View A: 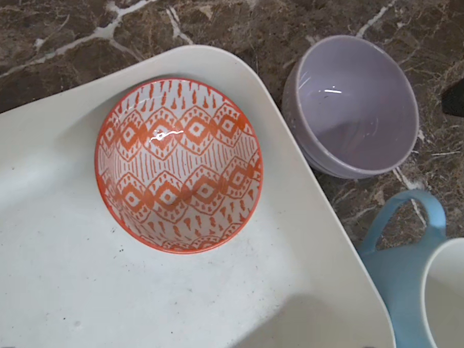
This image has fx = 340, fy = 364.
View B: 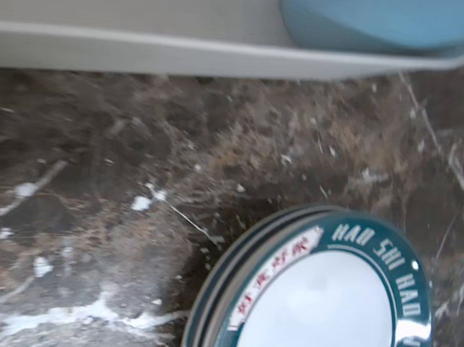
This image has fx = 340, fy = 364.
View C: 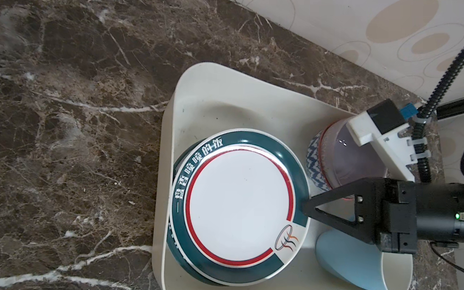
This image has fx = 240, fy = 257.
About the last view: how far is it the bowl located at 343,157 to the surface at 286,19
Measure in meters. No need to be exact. 0.26 m
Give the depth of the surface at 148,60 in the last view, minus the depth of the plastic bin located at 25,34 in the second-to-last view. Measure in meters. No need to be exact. 0.23 m
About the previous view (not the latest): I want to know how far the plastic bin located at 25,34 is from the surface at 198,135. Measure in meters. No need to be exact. 0.13 m
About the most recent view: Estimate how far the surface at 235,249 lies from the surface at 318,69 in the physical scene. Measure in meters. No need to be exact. 0.37 m
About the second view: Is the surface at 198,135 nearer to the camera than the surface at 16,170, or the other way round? The surface at 16,170
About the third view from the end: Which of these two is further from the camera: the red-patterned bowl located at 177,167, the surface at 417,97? The surface at 417,97
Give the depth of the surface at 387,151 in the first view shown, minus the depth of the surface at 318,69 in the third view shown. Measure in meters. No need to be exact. -0.20 m
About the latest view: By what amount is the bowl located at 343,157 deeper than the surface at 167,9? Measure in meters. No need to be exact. 0.06 m
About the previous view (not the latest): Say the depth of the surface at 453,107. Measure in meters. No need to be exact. 0.34 m
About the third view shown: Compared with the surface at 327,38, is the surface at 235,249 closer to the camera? Yes
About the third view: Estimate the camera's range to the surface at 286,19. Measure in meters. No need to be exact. 0.48 m
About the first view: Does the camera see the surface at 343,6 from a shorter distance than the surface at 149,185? No
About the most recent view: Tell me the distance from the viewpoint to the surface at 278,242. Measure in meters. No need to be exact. 0.31 m
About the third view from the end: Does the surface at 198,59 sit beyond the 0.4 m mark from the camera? No
